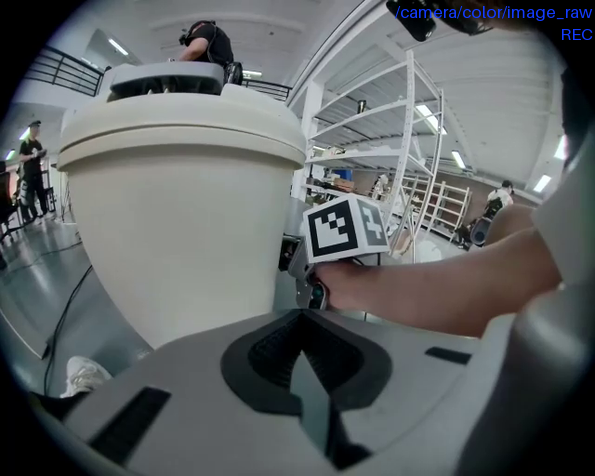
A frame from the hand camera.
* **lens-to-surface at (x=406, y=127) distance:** 68.7 cm
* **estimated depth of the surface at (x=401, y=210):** 100.9 cm
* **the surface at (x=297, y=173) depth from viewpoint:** 254.2 cm
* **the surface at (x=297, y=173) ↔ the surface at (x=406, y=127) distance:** 206.9 cm
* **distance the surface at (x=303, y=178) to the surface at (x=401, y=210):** 194.3 cm
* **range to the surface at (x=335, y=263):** 17.0 cm
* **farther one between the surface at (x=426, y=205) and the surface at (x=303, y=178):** the surface at (x=303, y=178)
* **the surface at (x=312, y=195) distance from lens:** 280.0 cm
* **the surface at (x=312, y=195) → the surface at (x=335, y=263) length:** 279.8 cm
